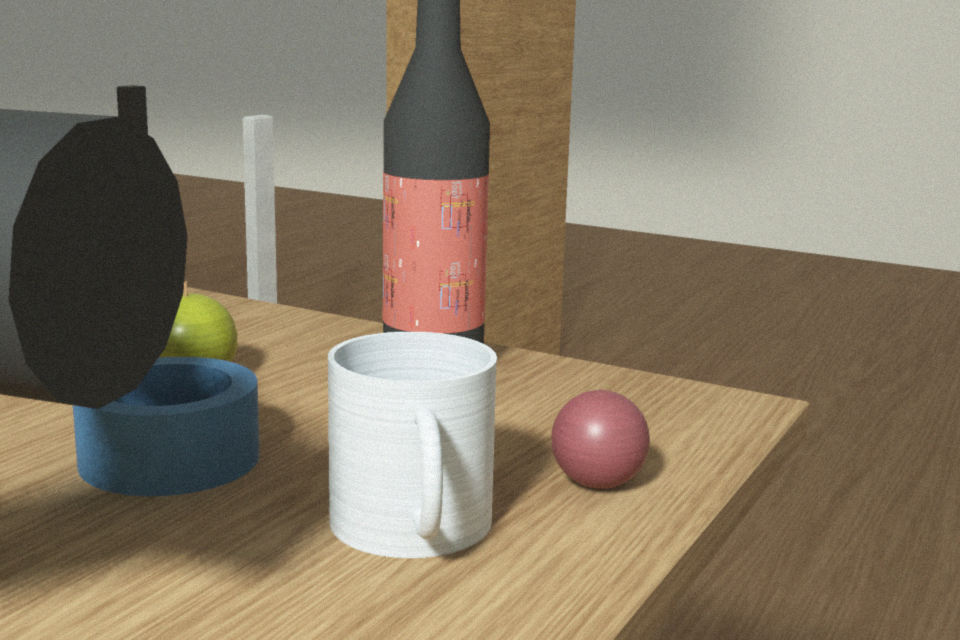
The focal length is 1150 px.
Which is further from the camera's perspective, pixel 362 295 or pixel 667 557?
pixel 362 295

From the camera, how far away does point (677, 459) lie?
0.709 metres

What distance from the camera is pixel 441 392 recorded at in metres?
0.555

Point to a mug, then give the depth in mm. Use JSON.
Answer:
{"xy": [393, 434], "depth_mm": 558}

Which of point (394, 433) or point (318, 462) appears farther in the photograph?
point (318, 462)

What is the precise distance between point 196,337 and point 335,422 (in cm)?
24.3

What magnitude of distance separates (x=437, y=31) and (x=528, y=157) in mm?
2218

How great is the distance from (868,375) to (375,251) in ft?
7.059

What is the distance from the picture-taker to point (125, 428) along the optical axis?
2.058 ft

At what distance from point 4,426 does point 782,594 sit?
5.357 feet

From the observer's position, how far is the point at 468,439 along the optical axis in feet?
1.874

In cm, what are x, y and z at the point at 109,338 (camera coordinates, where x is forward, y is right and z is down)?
(41.2, -13.3, 0.7)

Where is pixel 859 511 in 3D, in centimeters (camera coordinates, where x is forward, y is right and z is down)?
(240.9, 79.8, 40.3)

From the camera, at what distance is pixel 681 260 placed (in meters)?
4.711

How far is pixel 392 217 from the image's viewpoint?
81.0 centimetres

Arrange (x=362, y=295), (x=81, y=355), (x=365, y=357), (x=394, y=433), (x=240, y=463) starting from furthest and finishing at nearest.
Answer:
1. (x=362, y=295)
2. (x=240, y=463)
3. (x=365, y=357)
4. (x=394, y=433)
5. (x=81, y=355)

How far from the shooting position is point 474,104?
79.5cm

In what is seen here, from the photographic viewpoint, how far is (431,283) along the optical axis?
0.809 meters
